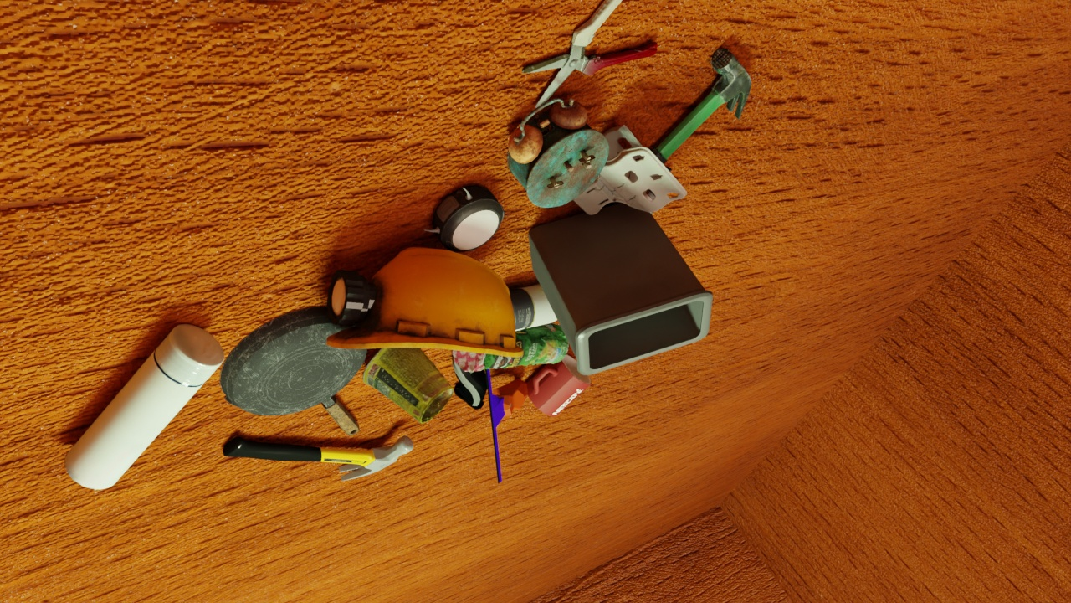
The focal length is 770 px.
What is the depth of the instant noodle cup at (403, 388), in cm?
112.0
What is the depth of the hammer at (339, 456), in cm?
122.0
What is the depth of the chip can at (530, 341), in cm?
126.2
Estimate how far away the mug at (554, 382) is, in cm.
146.2
